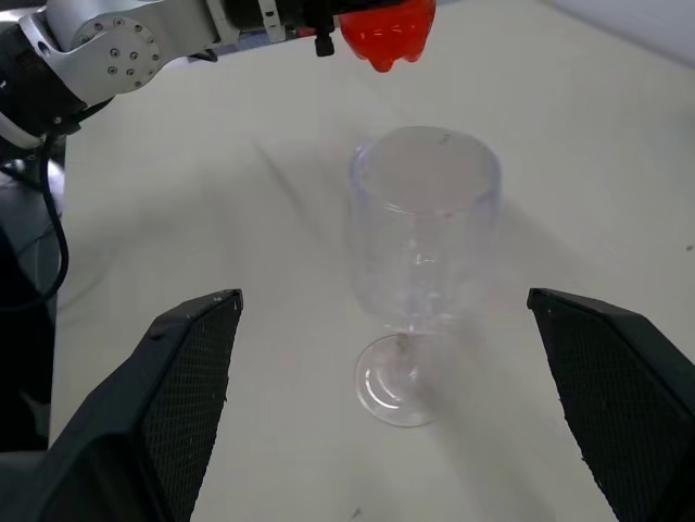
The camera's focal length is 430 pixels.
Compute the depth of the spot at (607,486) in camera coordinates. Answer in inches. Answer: 2.9 in
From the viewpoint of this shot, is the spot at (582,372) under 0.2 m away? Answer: Yes
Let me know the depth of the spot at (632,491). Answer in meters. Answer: 0.068 m
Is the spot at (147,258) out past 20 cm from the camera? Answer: Yes
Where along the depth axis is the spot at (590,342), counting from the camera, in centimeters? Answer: 8.0 cm
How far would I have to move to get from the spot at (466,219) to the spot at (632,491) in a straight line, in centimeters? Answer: 10.5 cm
